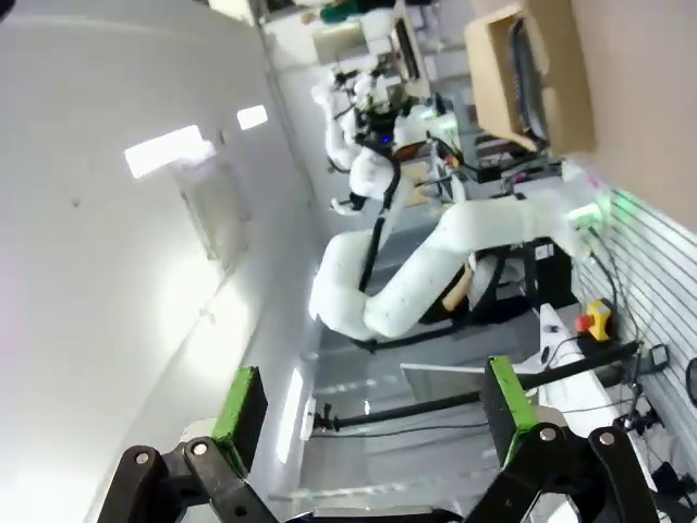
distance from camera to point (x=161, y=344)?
81.0 in
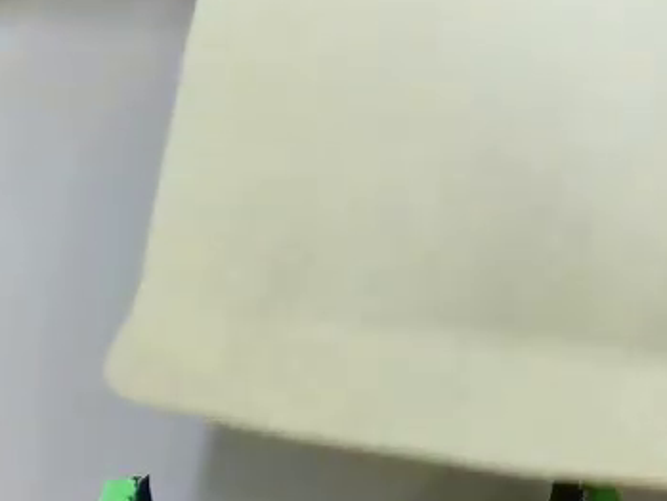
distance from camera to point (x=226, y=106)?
5.6 in
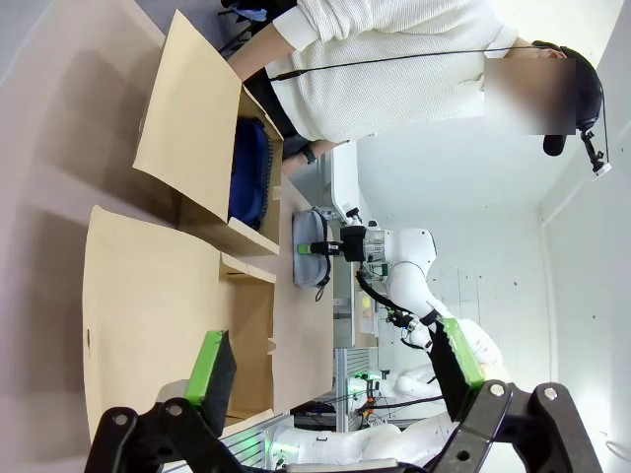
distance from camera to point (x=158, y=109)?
12.4 in
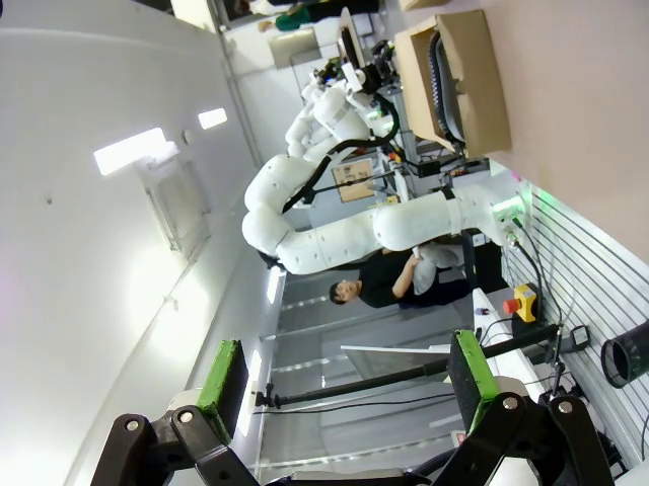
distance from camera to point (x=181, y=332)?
100.6 in
